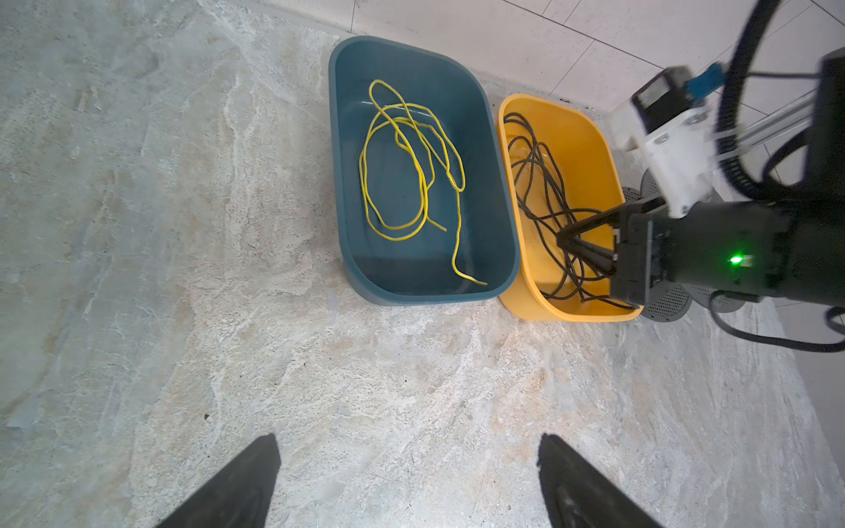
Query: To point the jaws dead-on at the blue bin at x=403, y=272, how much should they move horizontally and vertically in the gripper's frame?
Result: left by 0.1 cm, then down by 3.8 cm
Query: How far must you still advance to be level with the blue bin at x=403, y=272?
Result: about 20.9 cm
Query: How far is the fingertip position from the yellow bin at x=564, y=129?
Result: about 43.8 cm
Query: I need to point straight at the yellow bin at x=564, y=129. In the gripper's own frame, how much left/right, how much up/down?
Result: right by 21.5 cm, then up by 8.2 cm
